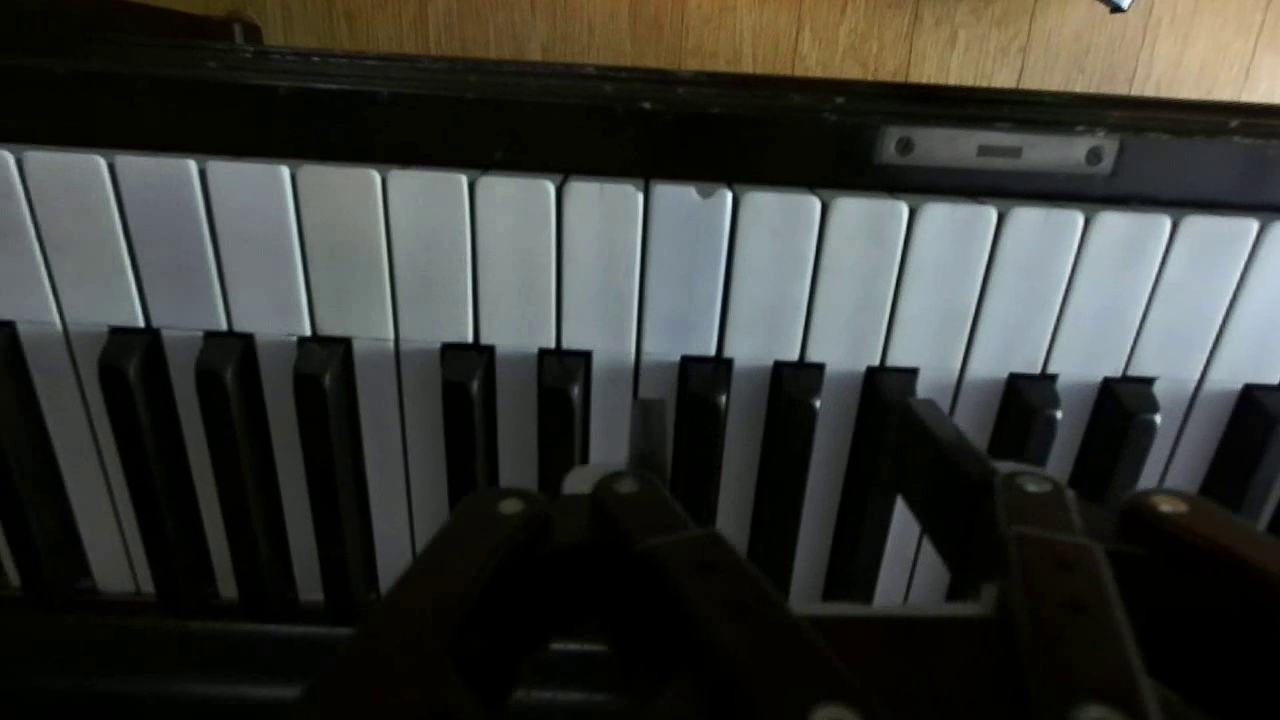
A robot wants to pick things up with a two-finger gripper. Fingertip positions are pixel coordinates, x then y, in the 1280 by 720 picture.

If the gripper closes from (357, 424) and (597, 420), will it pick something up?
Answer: No

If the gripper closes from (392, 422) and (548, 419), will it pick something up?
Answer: No

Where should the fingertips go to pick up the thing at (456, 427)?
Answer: [[455, 276], [478, 541]]

